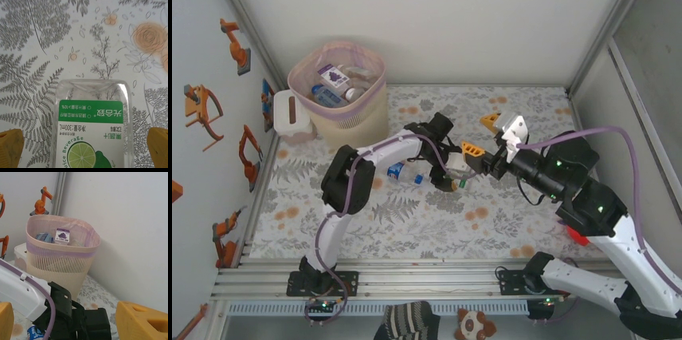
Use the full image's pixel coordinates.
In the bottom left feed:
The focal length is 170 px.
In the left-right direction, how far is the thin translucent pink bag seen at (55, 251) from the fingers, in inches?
1.0 inches to the left
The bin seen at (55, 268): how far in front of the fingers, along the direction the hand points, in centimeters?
Approximately 37.2 centimeters
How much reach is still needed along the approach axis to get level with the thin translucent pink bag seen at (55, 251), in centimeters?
Approximately 36.1 centimeters
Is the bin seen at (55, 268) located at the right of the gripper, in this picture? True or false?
False
